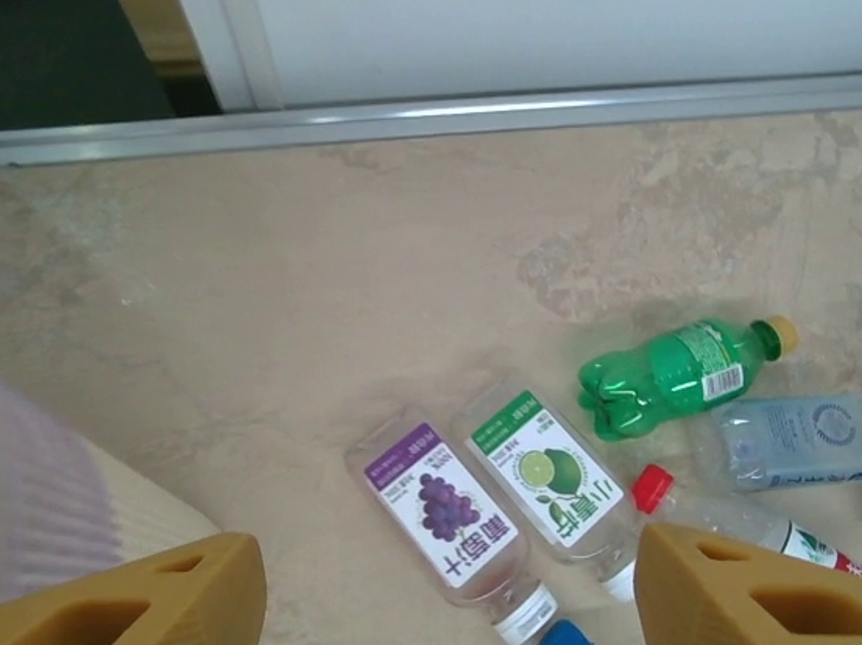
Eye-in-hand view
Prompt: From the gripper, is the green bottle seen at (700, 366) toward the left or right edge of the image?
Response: Right.

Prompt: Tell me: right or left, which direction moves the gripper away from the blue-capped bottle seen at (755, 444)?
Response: Left.

